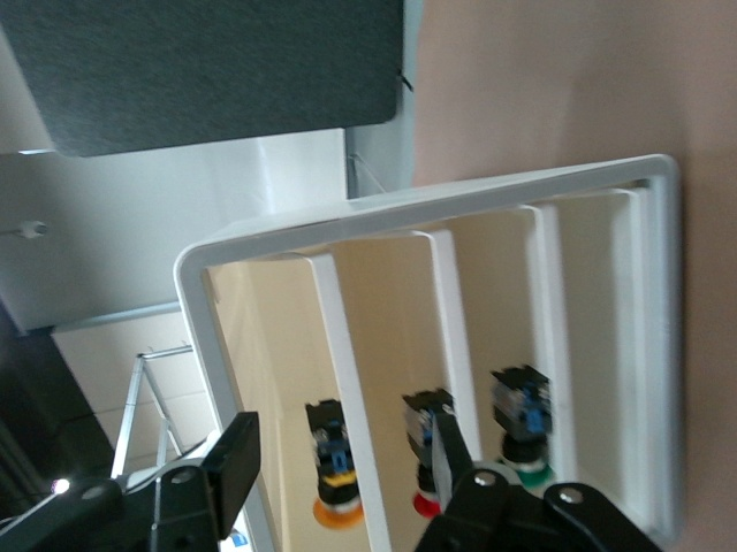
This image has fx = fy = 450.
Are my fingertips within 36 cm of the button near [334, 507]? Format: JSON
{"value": true}
